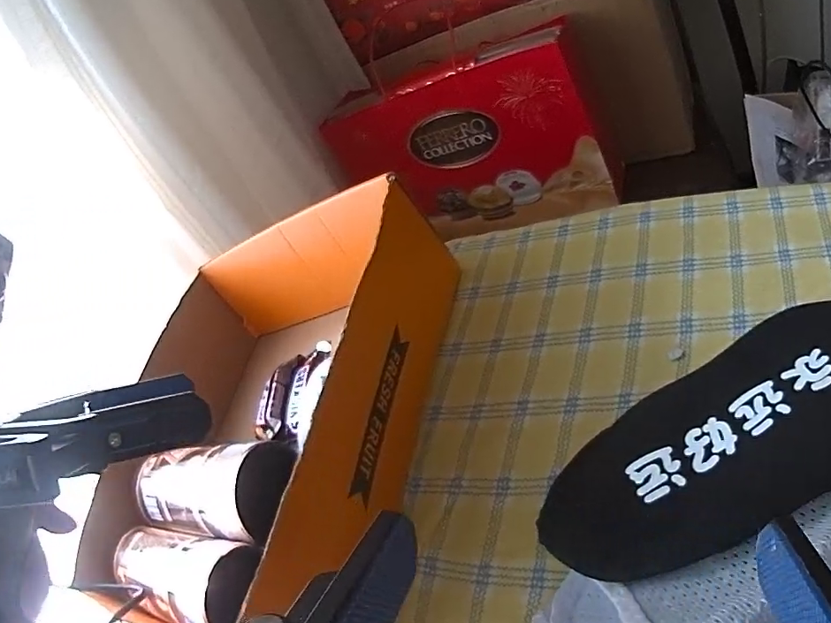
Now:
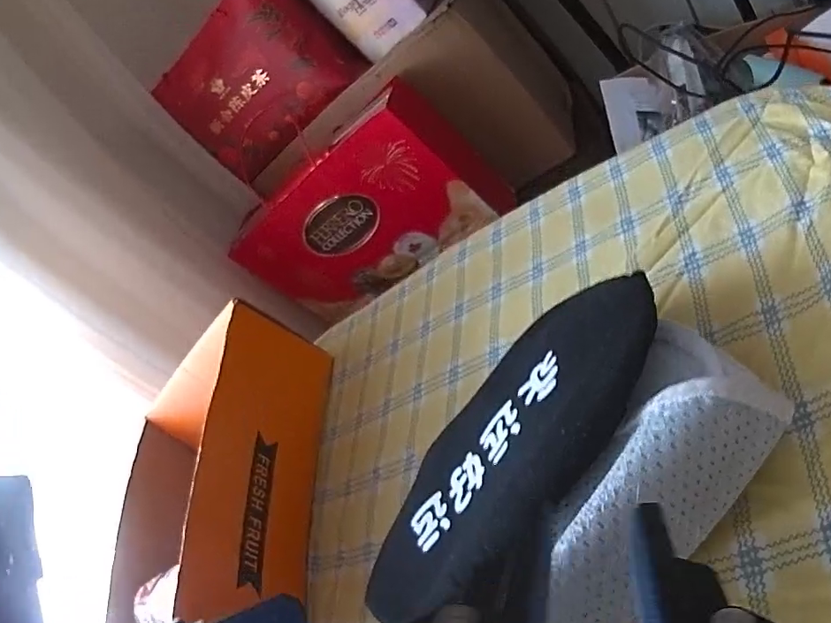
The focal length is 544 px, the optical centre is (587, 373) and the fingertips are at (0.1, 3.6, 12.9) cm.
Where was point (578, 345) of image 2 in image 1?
out of view
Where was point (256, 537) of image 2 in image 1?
[375, 441]
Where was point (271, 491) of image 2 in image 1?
[395, 394]
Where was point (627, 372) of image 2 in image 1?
out of view
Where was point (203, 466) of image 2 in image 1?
[344, 345]
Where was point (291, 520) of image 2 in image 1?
[403, 430]
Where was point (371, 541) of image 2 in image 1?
[511, 476]
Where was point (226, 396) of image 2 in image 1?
[375, 275]
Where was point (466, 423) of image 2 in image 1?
[705, 386]
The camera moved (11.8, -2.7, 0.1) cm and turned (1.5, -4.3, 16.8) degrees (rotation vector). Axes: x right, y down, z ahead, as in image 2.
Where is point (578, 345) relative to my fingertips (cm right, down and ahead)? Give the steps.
Same point in image 1: out of view, so can't triangulate
Estimated depth ≈ 19.2 cm
Right of the camera = (x - centre x) × depth / focal length = (578 - 587) × 19.2 / 544 = -0.3 cm
Down from the camera = (y - centre y) × depth / focal length = (345 - 373) × 19.2 / 544 = -1.0 cm
From the fingertips = (right, down, depth) - fingertips = (-0.3, -1.0, 19.2) - (0.1, 3.6, 12.9) = (-0.4, -4.6, 6.3) cm
Between the fingers? no
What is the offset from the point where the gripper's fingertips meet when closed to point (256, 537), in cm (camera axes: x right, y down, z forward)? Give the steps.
Same point in image 1: (375, 441)
Lens distortion: too large to triangulate
Estimated depth ≈ 26.0 cm
Right of the camera ≈ -19.0 cm
Down from the camera ≈ 9.4 cm
From the fingertips = (right, down, depth) - fingertips = (-19.0, 9.4, 26.0) - (0.1, 3.6, 12.9) = (-19.1, 5.8, 13.1) cm
Between the fingers? no
